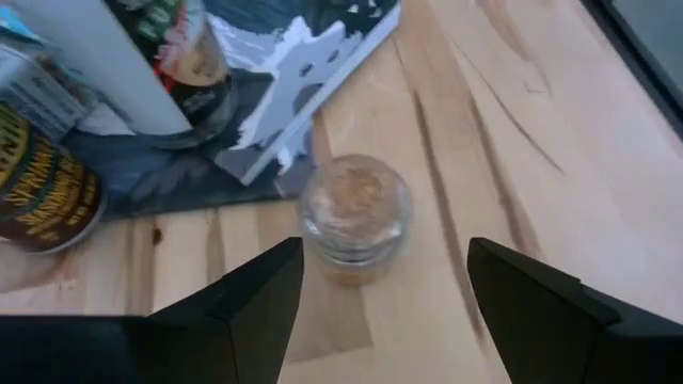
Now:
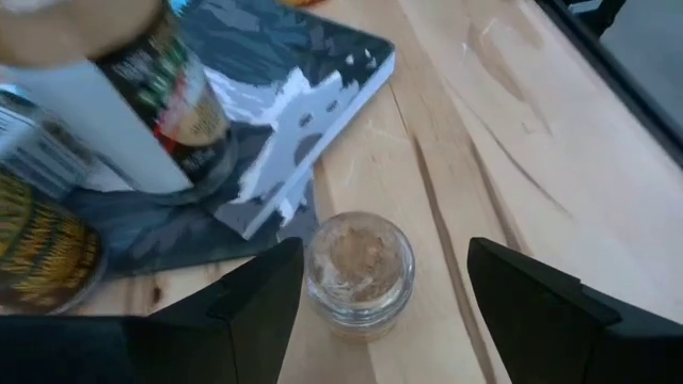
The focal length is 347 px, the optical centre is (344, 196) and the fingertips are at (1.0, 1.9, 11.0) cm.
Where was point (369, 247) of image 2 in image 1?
[367, 186]
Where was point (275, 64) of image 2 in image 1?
[277, 11]
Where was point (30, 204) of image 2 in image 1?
[27, 136]
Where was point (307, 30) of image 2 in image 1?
out of view
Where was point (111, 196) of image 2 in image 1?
[109, 140]
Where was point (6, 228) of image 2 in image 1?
[5, 158]
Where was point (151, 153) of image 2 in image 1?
[150, 91]
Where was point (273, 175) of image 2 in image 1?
[273, 123]
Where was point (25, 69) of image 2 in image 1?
out of view
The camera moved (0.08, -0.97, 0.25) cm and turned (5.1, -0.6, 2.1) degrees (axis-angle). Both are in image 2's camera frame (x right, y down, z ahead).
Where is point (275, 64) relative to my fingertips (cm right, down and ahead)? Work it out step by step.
Same point in image 1: (277, 11)
Lens distortion: small, but there's too little parallax to triangulate reliably
Depth ≈ 22.0 cm
Right of the camera = (x - centre x) * depth / focal length = (275 - 344) * 22.0 / 347 = -4.4 cm
Down from the camera = (y - centre y) * depth / focal length = (64 - 196) * 22.0 / 347 = -8.4 cm
Offset = (right, down, depth) - fingertips = (-4.4, -8.4, 22.0) - (1.0, 1.9, 11.0) = (-5.4, -10.3, 11.0) cm
Is that point where the fingertips would close? no
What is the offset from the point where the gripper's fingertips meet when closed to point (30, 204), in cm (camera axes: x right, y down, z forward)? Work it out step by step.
Same point in image 1: (27, 136)
Lens distortion: small
Corrected for the turn = (27, 136) rotated by (-5.1, 0.6, -2.1) degrees = (35, 179)
Disparity in y = 179 - 204 = -25 px
Pixels from centre = 179 - 196 = -17 px
Depth = (focal length * move down - pixels from centre * move ahead) / disparity = (347 * (-0.97) - (-17) * 0.25) / (-25) = (-336.59 - (-4.25)) / (-25) = -332.34 / (-25) = 13.3 cm
Right of the camera ≈ -12.2 cm
Down from the camera ≈ 0.3 cm
Offset = (right, down, depth) - fingertips = (-12.2, 0.3, 13.3) - (1.0, 1.9, 11.0) = (-13.2, -1.6, 2.3) cm
Is that point where the fingertips would close? no
